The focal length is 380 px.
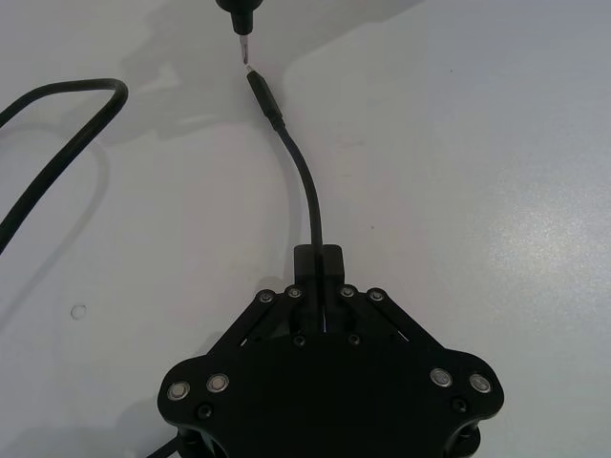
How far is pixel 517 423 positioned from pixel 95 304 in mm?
231

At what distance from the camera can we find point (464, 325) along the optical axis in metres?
0.198

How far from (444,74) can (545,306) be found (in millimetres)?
157

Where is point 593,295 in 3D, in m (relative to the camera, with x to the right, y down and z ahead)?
(0.159, 0.036, 0.204)

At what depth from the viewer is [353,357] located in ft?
0.361

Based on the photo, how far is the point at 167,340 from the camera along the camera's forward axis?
203 millimetres

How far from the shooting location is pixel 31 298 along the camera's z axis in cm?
20.7

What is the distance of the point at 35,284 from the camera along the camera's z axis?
0.209 m

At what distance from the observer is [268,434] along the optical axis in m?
0.092

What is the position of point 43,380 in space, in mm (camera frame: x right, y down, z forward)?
(-139, 80, 198)

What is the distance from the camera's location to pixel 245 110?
24.0 centimetres

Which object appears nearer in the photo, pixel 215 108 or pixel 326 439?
pixel 326 439

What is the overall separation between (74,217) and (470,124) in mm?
249

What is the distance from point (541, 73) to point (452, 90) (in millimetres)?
63

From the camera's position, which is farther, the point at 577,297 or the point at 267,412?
the point at 577,297

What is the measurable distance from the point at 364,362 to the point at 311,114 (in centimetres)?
17.1

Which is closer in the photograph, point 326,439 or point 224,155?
point 326,439

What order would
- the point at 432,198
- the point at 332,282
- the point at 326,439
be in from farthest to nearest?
the point at 432,198 → the point at 332,282 → the point at 326,439

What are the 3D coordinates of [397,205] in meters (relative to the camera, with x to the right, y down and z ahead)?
(0.055, -0.015, 0.223)

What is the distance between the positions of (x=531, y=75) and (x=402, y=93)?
0.293ft

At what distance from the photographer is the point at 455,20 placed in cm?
26.5

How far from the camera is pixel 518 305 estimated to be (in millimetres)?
202

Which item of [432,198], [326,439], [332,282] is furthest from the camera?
[432,198]
